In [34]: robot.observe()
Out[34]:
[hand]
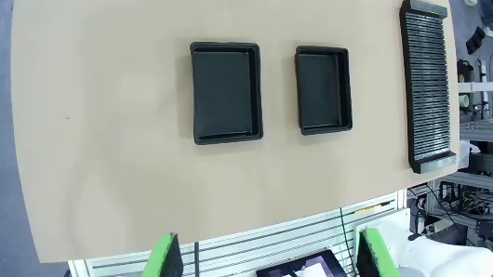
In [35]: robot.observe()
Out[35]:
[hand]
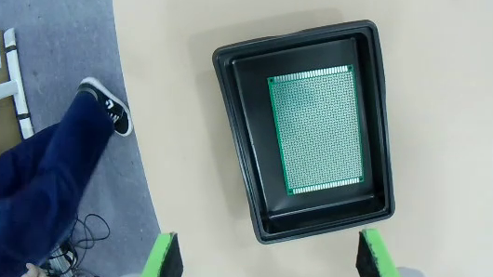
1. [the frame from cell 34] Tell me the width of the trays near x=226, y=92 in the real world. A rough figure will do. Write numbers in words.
Thirteen centimetres
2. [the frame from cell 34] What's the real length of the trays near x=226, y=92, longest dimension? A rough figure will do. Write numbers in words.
Nineteen centimetres
